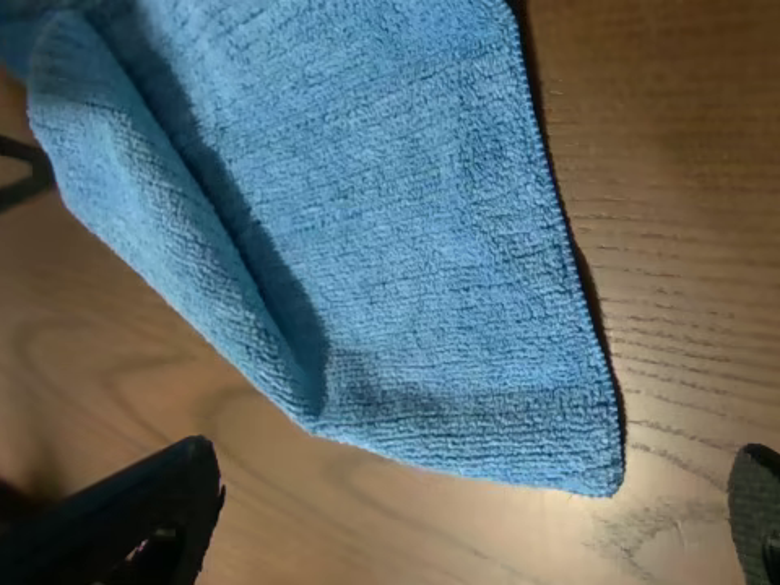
1. In which lateral direction, left or right, does the blue cloth seen at (291,143) sit relative to the gripper?
(A) right
(B) left
B
2. Along the direction of approach, how far does the blue cloth seen at (291,143) lie ahead of the tips?
(A) 5.8 inches
(B) 2.5 inches
(C) 1.6 inches
(D) 3.8 inches
A
